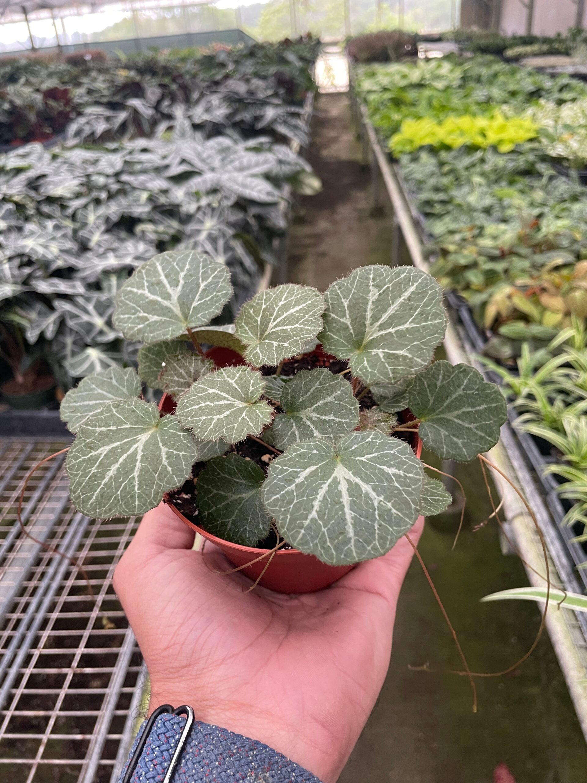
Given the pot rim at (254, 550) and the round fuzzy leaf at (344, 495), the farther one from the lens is the pot rim.
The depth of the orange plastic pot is 246 millimetres.
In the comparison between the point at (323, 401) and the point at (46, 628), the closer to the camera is the point at (323, 401).
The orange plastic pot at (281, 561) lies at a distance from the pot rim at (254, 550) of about 24 millimetres.
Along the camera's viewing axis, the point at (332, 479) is 196 millimetres out.
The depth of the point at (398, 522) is 188 millimetres.
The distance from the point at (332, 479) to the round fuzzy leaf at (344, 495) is 7 millimetres.
